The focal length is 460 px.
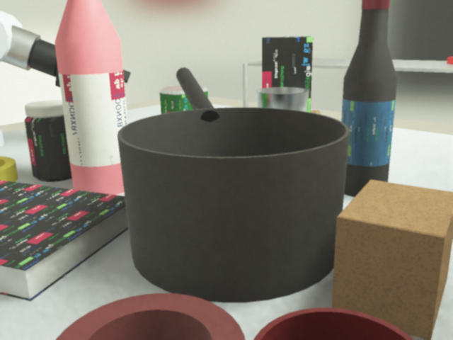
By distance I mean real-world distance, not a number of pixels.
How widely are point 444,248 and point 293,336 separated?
135mm

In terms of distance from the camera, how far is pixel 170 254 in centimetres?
34.9

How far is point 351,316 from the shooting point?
0.672 ft

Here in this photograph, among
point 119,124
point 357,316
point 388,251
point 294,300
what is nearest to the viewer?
point 357,316

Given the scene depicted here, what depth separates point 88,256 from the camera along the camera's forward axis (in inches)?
16.53

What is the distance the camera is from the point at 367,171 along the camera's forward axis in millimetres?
535

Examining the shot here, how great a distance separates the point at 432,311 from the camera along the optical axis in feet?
0.96

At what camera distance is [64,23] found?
520mm

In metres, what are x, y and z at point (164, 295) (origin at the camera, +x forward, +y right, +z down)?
(0.316, -0.043, 0.086)

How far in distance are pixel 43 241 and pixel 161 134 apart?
15.4 cm

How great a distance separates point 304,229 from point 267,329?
0.15 metres

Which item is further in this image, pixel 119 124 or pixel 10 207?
pixel 119 124

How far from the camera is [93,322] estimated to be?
0.29 m

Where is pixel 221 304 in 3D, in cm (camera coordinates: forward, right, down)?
(34.5, -0.4, 10.1)

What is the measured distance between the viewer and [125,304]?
1.001ft

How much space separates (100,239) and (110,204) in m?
0.05

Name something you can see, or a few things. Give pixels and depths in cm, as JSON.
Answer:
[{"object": "bottle", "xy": [369, 100], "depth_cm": 51.1}, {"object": "box", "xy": [394, 254], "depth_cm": 29.7}]

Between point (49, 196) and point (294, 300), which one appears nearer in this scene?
point (294, 300)
